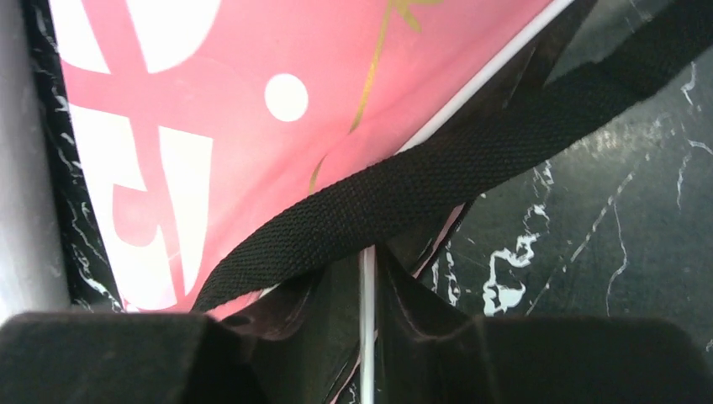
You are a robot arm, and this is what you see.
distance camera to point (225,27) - 16.0 cm.
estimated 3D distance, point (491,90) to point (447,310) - 10.7 cm.
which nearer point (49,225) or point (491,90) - Point (491,90).
